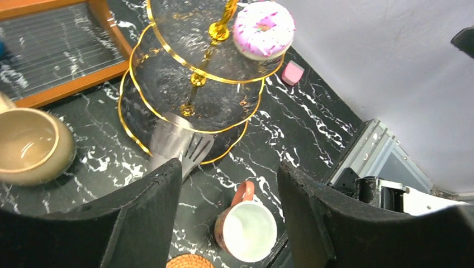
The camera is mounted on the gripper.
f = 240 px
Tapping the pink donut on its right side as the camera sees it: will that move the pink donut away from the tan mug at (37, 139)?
no
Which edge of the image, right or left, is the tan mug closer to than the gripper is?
left
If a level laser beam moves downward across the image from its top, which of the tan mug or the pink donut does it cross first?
the pink donut
